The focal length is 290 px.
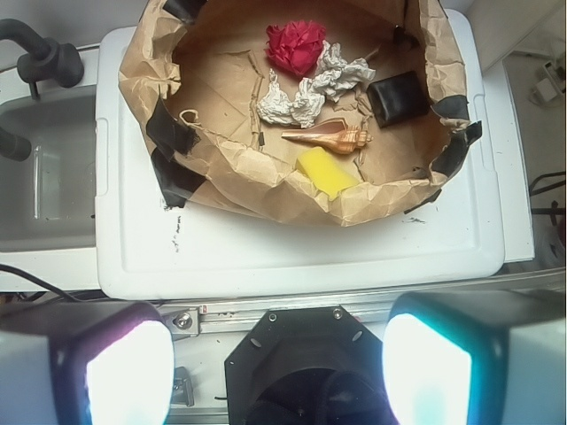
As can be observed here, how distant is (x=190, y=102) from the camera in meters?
0.300

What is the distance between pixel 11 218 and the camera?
32.8 cm

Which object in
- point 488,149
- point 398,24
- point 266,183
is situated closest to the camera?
point 266,183

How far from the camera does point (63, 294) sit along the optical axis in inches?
11.42

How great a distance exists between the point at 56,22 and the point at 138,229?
257 millimetres

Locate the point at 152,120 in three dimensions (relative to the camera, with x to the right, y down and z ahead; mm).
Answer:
(-79, -65, 195)

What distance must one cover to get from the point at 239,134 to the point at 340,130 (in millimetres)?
100

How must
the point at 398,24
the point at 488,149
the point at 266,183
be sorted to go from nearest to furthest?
the point at 266,183
the point at 398,24
the point at 488,149

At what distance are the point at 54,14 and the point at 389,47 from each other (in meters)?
0.364

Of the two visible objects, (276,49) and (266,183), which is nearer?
(266,183)

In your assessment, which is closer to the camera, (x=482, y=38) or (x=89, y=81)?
(x=482, y=38)

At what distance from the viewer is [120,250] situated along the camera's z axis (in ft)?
0.947

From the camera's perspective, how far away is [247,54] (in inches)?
11.87

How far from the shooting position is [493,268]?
28.2cm

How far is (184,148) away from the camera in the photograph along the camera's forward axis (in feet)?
0.625

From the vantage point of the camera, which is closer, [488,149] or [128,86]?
[128,86]

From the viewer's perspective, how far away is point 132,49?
205 mm

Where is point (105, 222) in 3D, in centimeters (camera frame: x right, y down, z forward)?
(-16.6, 0.6, 29.1)

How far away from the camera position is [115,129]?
0.301 m

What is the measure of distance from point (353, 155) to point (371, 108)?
5.3 cm

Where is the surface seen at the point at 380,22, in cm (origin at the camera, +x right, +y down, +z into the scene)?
(11.3, -19.8, 28.4)

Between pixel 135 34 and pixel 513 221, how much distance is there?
1.264 feet

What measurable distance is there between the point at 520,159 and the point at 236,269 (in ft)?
1.045
